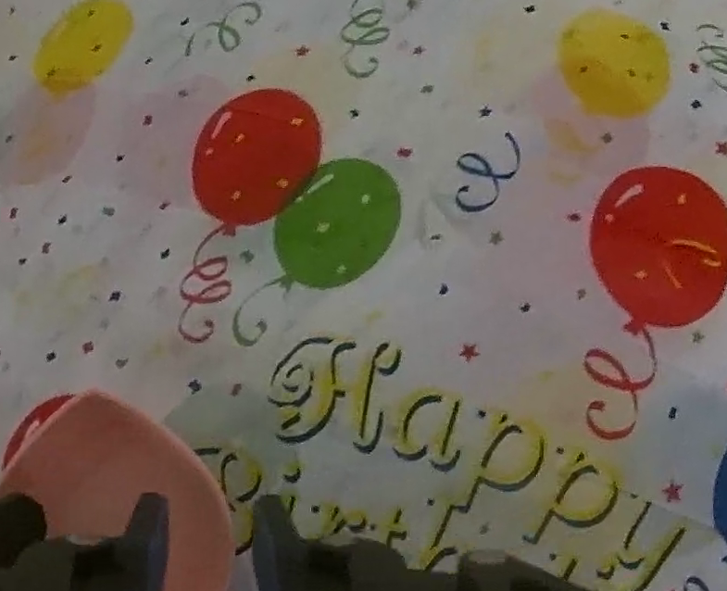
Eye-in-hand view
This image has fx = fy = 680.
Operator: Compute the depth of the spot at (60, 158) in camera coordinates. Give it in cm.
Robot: Measured from the camera, the spot at (60, 158) is 22.4 centimeters away.
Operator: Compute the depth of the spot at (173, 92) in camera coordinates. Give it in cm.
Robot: Measured from the camera, the spot at (173, 92) is 22.5 centimeters away.
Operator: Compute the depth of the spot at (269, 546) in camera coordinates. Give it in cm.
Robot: Measured from the camera, the spot at (269, 546) is 10.5 centimeters away.
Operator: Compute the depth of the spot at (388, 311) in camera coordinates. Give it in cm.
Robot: Measured from the camera, the spot at (388, 311) is 19.1 centimeters away.
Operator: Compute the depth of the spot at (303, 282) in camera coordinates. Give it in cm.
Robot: Measured from the camera, the spot at (303, 282) is 19.7 centimeters away.
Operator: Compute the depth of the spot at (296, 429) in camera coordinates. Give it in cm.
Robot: Measured from the camera, the spot at (296, 429) is 18.3 centimeters away.
